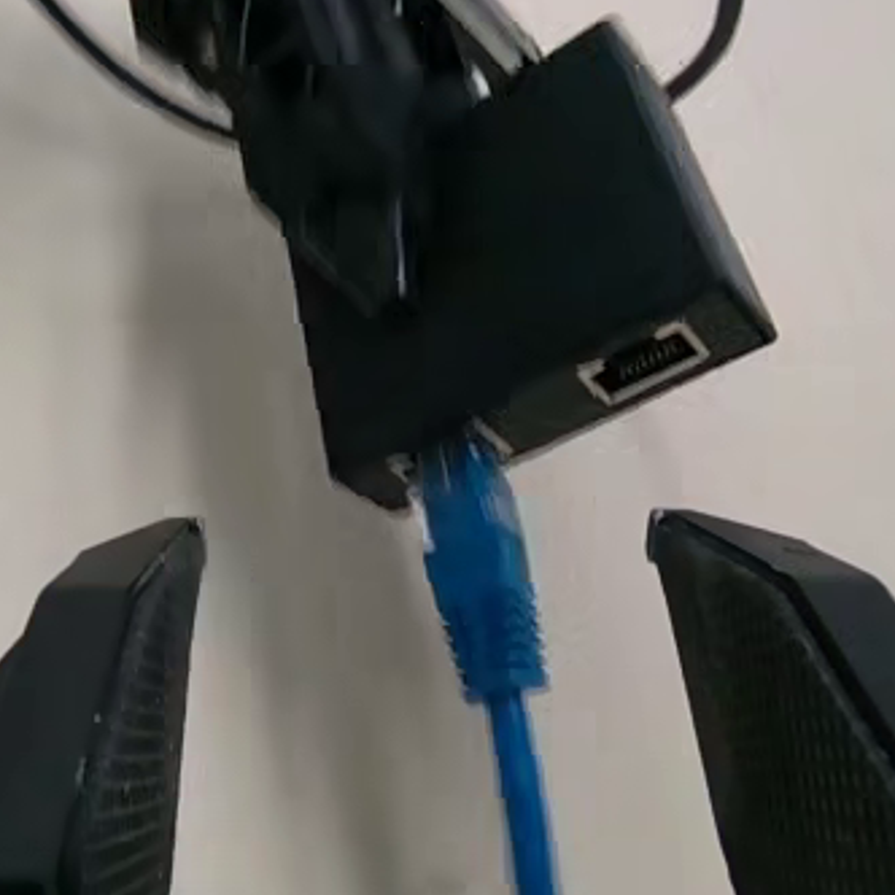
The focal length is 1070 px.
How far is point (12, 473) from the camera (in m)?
0.224
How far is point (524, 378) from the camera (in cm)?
14.1
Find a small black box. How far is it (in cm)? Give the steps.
Pixel: (580, 270)
Endpoints: (311, 362), (700, 176)
Apparent size = sqrt((700 - 311)^2 + (362 - 176)^2) = 431 px
Real size: about 6.0 cm
Distance from the camera = focal length * real size / apparent size = 1070 * 6.0 / 431 = 14.9 cm
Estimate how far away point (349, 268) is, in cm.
15.5
